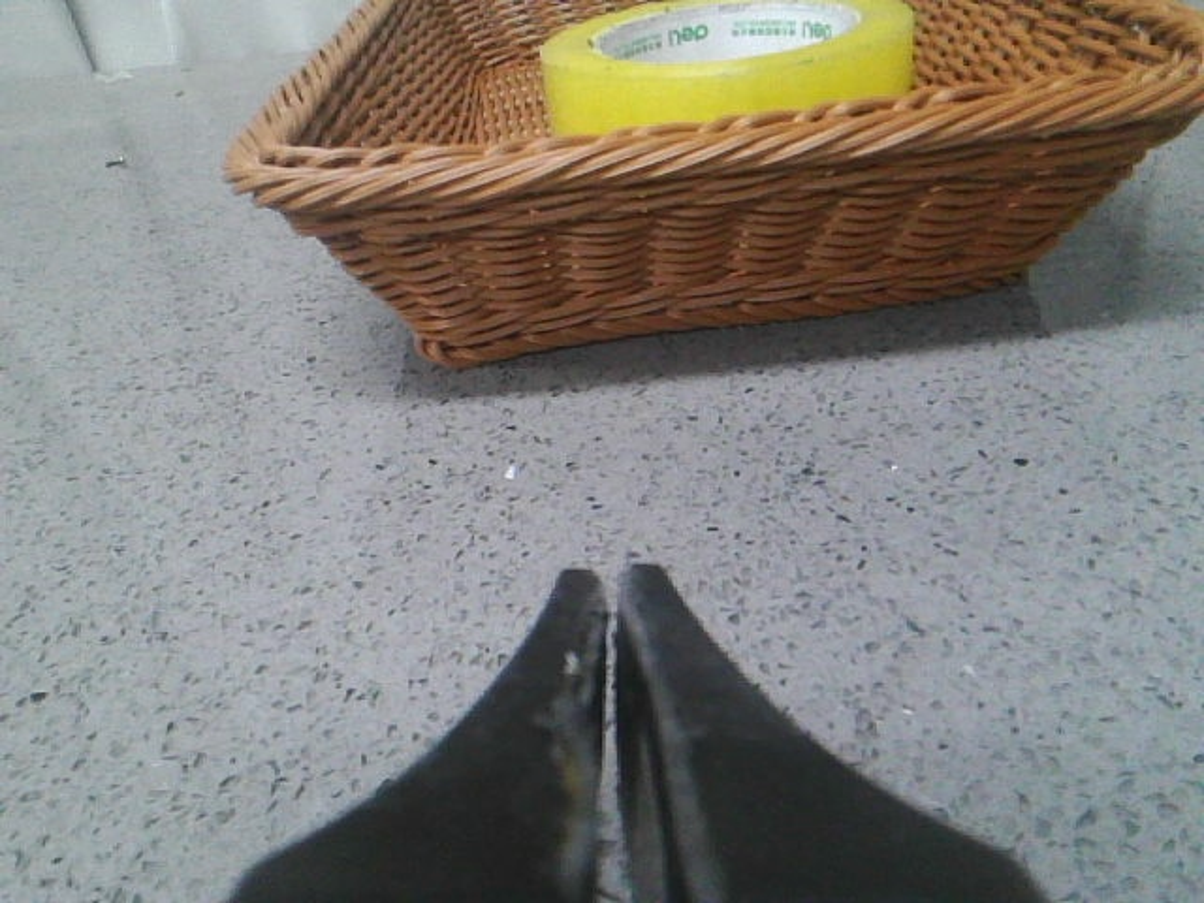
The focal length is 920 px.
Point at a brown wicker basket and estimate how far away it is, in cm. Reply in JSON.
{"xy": [715, 198], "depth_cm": 20.9}
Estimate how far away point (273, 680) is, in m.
0.177
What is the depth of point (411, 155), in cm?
20.2
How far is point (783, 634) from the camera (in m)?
0.172
